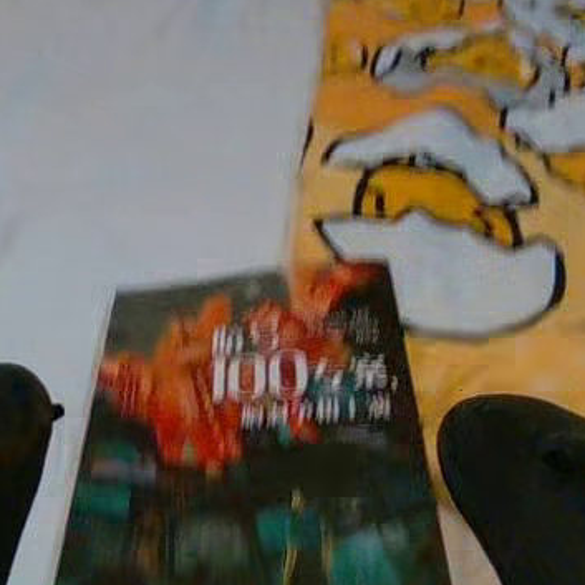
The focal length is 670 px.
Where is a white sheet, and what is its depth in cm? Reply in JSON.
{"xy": [106, 140], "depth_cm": 49.2}
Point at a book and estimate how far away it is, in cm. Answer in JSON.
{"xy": [254, 547], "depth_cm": 25.3}
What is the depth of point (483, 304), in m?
0.351
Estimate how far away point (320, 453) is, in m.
0.279
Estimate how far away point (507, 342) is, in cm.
31.6
